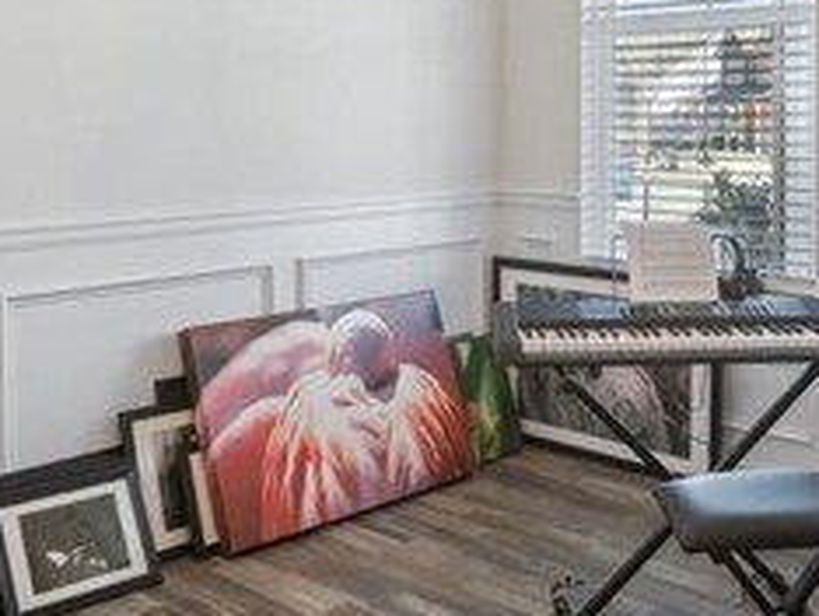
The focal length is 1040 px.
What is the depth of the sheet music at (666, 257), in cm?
277.7
